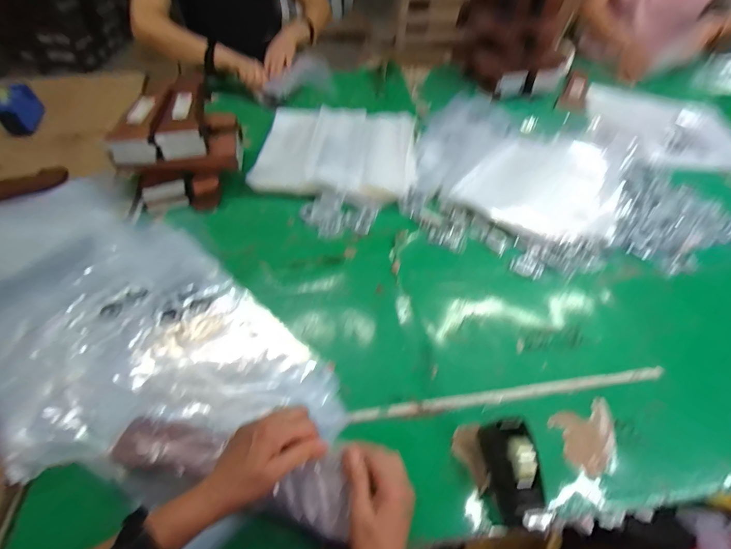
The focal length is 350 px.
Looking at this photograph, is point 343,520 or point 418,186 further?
point 418,186

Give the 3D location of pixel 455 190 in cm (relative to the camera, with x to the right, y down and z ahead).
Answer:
(18.8, -17.4, 73.0)

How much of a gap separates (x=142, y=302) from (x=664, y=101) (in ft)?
4.187

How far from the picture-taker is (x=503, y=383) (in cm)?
52.5

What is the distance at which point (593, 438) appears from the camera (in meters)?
0.478

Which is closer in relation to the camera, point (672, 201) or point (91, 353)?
point (91, 353)

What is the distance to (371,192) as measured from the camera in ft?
2.401

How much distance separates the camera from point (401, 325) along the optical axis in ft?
1.912

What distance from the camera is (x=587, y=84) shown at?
99.1 centimetres

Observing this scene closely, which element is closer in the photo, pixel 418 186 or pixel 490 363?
pixel 490 363

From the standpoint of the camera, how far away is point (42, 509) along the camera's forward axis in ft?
1.363

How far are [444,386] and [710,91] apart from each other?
135.9 centimetres

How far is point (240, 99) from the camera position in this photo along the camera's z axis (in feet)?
3.025

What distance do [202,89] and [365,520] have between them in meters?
0.838

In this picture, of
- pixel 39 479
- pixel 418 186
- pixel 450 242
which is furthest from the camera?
pixel 418 186

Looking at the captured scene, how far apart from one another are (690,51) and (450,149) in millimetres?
829

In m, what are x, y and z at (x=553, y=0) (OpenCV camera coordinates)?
(0.447, -0.651, 0.836)

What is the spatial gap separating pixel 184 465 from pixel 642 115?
1228mm

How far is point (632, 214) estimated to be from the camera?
684 mm

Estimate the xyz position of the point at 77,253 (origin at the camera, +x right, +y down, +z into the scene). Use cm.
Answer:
(-52.0, -3.8, 63.3)

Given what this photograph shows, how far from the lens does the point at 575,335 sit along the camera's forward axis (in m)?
0.566

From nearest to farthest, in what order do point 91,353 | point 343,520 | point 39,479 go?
point 343,520 → point 39,479 → point 91,353

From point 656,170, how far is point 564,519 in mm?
763
